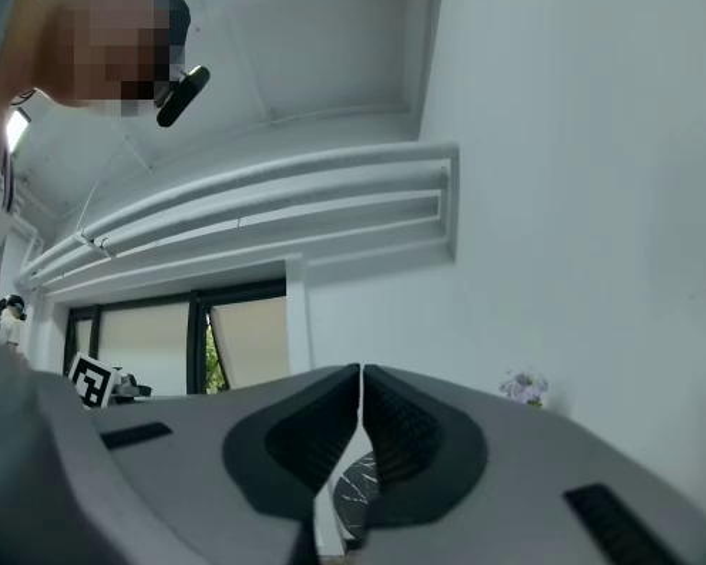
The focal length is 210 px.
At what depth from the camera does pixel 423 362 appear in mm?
1096

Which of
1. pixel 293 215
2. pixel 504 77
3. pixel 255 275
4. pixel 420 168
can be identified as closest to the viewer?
pixel 504 77

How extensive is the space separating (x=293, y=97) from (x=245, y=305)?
6.200 feet

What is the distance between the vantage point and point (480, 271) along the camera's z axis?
978 mm

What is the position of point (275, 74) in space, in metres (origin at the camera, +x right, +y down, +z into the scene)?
(-0.704, -1.754, 1.284)

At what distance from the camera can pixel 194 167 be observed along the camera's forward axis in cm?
162.6

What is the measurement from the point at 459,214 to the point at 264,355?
1.652 meters

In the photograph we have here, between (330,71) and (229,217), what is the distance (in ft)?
5.046

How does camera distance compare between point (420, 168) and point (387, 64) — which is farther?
point (387, 64)

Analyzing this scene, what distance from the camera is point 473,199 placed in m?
0.900

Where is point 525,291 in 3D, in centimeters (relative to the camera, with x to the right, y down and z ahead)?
(64.2, 4.8, 66.3)

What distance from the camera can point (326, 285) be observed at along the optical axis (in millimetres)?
1269

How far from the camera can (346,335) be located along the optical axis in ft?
3.843

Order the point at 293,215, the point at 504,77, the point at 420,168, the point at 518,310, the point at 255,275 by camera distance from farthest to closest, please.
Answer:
the point at 255,275, the point at 293,215, the point at 420,168, the point at 518,310, the point at 504,77

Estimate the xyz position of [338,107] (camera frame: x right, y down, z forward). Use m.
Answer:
(-0.164, -1.662, 1.642)

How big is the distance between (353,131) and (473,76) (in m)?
1.235

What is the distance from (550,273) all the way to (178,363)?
232.1 centimetres

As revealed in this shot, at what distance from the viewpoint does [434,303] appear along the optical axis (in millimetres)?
1188

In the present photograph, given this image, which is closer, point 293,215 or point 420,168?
point 420,168

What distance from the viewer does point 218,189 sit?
0.924 meters

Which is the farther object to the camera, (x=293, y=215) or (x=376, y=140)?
(x=376, y=140)

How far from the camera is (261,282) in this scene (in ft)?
4.981

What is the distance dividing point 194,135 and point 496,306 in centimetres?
290.0
